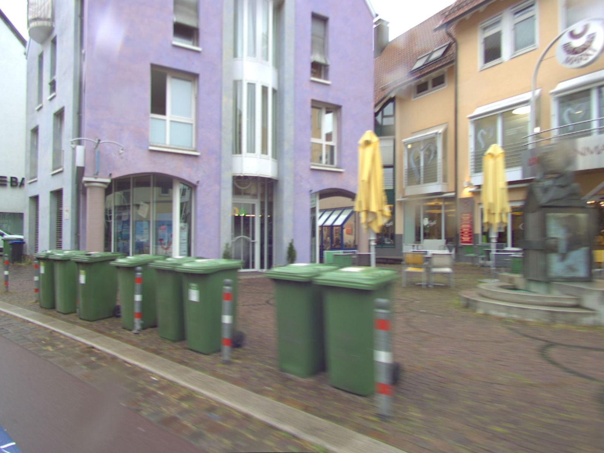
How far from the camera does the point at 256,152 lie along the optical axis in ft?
37.0

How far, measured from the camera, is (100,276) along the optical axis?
19.0 ft

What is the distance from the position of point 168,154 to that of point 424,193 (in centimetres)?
1306

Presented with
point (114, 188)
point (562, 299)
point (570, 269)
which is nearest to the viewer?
point (562, 299)

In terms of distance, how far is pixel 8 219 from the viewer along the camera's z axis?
2329 centimetres

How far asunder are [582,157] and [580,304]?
7.90 m

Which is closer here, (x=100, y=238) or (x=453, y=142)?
(x=100, y=238)

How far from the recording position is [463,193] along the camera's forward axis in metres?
16.8

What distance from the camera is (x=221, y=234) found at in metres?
10.5

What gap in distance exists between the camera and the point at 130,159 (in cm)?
929

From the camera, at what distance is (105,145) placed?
29.5 ft

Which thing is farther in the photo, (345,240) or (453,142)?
(345,240)

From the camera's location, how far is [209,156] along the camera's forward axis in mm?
10437

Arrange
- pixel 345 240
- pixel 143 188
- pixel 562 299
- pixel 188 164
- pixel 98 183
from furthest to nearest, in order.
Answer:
pixel 345 240 → pixel 143 188 → pixel 188 164 → pixel 98 183 → pixel 562 299

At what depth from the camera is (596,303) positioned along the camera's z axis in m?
5.59

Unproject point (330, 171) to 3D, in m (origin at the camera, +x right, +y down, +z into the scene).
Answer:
(0.94, -1.79, 12.78)

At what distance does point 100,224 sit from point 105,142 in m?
1.97

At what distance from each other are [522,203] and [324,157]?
7.24 metres

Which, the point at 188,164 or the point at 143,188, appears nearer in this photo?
the point at 188,164

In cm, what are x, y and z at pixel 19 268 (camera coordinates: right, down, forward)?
(-1059, 153, 1340)

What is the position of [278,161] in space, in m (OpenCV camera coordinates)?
(-0.77, -2.03, 12.08)

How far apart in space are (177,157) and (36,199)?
1010cm

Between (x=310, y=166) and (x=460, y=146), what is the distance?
26.7 feet
